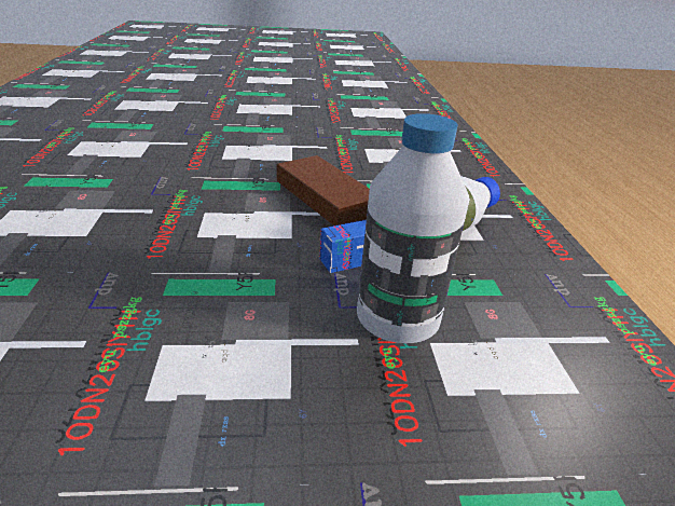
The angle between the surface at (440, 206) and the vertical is 32°.
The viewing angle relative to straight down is 57°.
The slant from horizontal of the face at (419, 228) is 90°.
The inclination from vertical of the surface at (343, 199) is 90°.
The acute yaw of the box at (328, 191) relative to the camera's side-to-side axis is 55°.
